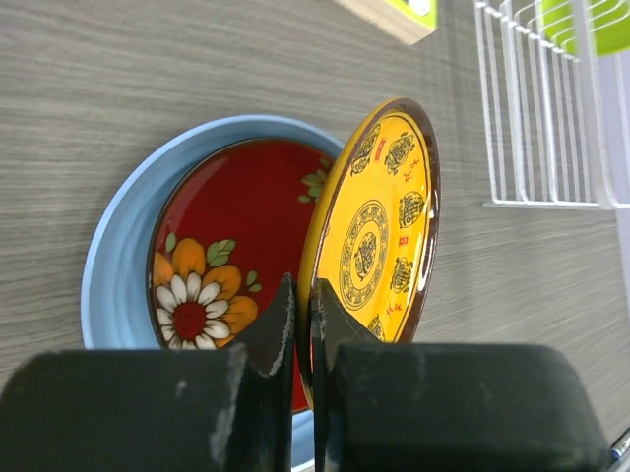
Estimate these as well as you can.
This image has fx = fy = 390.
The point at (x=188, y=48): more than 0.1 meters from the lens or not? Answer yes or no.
yes

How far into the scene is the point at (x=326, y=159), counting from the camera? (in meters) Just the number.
0.245

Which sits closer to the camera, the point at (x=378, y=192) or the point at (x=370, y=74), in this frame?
point at (x=378, y=192)

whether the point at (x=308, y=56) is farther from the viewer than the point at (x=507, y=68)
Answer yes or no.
no

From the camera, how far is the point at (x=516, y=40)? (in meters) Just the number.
0.454

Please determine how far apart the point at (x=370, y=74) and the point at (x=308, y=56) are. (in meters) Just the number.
0.060

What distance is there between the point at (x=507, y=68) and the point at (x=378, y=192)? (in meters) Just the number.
0.353

